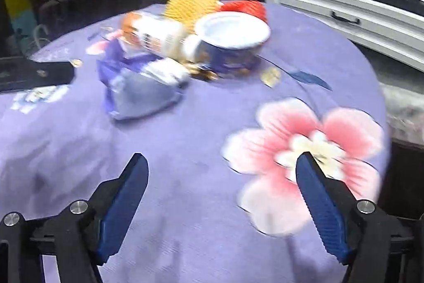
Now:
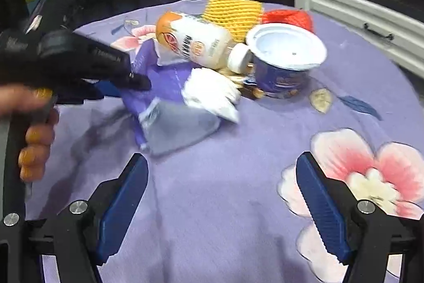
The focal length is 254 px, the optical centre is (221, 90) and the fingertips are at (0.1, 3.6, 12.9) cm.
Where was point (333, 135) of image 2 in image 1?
[279, 105]
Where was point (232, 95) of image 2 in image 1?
[183, 76]
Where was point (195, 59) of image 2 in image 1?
[156, 53]
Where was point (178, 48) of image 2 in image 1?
[140, 44]
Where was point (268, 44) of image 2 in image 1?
[216, 31]
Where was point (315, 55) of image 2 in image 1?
[257, 36]
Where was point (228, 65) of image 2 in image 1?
[183, 54]
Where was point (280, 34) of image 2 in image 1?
[227, 21]
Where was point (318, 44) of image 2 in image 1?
[261, 26]
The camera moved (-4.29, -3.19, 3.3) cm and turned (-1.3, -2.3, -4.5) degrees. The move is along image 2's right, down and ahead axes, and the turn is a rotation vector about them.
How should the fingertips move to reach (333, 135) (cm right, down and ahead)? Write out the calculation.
Match in image 1: (279, 105)
Lens distortion: too large to triangulate
Estimated depth ≈ 24.3 cm
Right of the camera ≈ 11.6 cm
Down from the camera ≈ 4.7 cm
From the fingertips = (right, down, depth) - fingertips = (11.6, 4.7, 24.3) - (0.1, 3.6, 12.9) = (11.5, 1.1, 11.4) cm
Between the fingers? no
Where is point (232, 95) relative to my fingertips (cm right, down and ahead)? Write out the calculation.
Match in image 1: (183, 76)
Lens distortion: small
With the camera's turn undone = (183, 76) rotated by (1.3, 2.3, 4.5) degrees = (195, 68)
Parallax in x = 195 - 232 = -37 px
Pixels from centre = 195 - 221 = -26 px
Depth = (focal length * move right - pixels from centre * move ahead) / parallax = (254 * (-4.29) - (-26) * 3.3) / (-37) = (-1089.66 - (-85.8)) / (-37) = -1003.86 / (-37) = 27.1 cm
Right of the camera = (x - centre x) * depth / focal length = (232 - 221) * 27.1 / 254 = 1.2 cm
Down from the camera = (y - centre y) * depth / focal length = (95 - 90) * 27.1 / 254 = 0.5 cm
From the fingertips = (right, down, depth) - fingertips = (1.2, 0.5, 27.1) - (0.1, 3.6, 12.9) = (1.1, -3.1, 14.2) cm
Between the fingers? no
